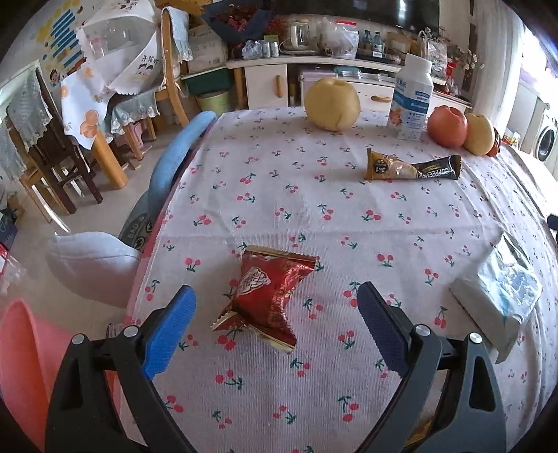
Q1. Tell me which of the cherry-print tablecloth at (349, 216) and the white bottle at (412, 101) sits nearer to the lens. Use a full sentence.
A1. Between the white bottle at (412, 101) and the cherry-print tablecloth at (349, 216), the nearer to the camera turns out to be the cherry-print tablecloth.

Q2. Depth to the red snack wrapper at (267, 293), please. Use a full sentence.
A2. The z-distance from the camera to the red snack wrapper at (267, 293) is 10.8 centimeters.

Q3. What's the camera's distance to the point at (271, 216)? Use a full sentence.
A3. Looking through the camera, the point at (271, 216) is about 18.3 centimeters away.

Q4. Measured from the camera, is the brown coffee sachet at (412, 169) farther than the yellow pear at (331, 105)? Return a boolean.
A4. False

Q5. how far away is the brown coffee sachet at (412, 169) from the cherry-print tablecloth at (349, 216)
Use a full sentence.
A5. The segment joining the cherry-print tablecloth at (349, 216) and the brown coffee sachet at (412, 169) has a length of 10.6 centimeters.

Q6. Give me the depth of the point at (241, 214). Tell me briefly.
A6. The point at (241, 214) sits 18.7 centimeters from the camera.

